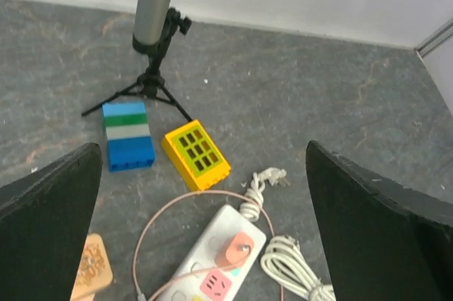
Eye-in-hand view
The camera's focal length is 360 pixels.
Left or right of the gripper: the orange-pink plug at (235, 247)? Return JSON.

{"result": "right"}

